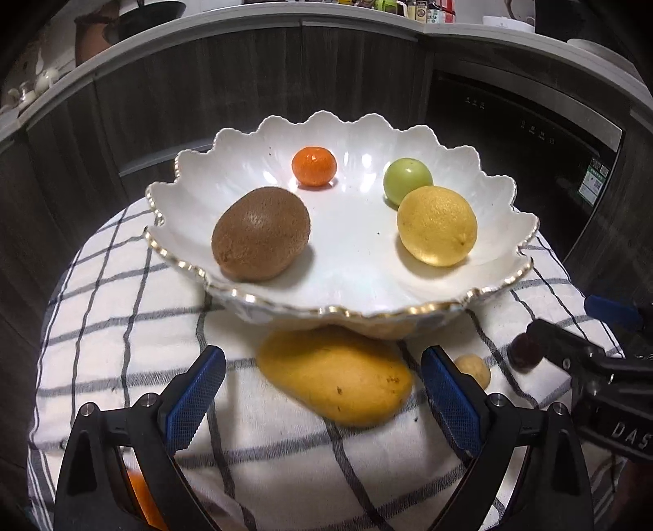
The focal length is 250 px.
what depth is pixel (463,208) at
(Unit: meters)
0.139 meters, roughly.

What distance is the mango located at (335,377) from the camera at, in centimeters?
About 9.7 centimeters.

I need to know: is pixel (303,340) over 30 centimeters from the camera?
no

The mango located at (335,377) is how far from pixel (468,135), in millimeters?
I'd say 715 millimeters.

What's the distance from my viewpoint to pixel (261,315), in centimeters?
8.6 centimeters.

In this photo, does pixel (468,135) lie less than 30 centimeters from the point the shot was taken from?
no

